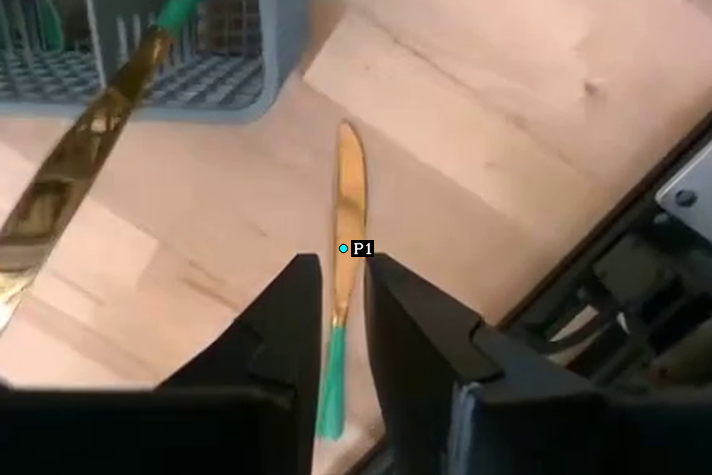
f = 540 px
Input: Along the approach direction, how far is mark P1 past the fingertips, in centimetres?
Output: 20.9 cm.
